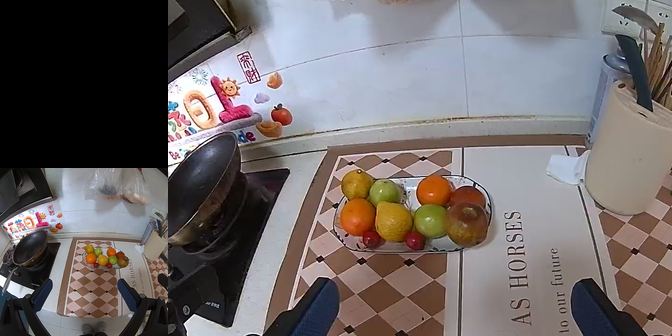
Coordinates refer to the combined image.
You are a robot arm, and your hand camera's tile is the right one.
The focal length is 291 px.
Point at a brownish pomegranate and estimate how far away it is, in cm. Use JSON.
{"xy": [466, 223], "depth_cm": 39.5}
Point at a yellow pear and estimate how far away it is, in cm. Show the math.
Pixel: (393, 221)
Endpoints: (375, 220), (413, 224)
Span in pixels = sqrt((413 - 375)**2 + (224 - 220)**2) = 38 px
Real span ~ 6.0 cm
Depth = focal length * real span / span in pixels = 291 * 6.0 / 38 = 45.9 cm
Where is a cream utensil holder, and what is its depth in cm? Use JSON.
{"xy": [635, 157], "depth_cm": 38.1}
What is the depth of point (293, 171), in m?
0.629
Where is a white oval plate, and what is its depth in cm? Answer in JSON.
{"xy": [348, 239], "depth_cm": 47.1}
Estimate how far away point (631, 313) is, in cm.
36.0
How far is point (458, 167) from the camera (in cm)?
58.3
